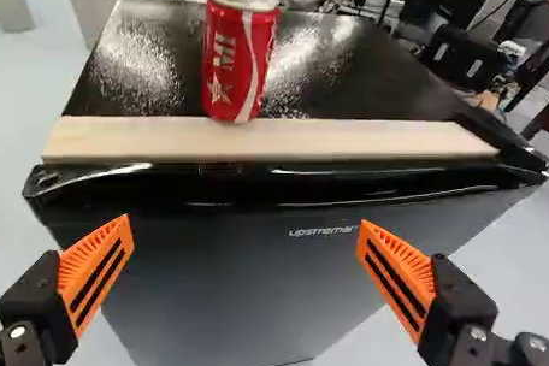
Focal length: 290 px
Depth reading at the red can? Approx. 214 mm
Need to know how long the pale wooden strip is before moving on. Approx. 425 mm
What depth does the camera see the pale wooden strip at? Approx. 243 mm
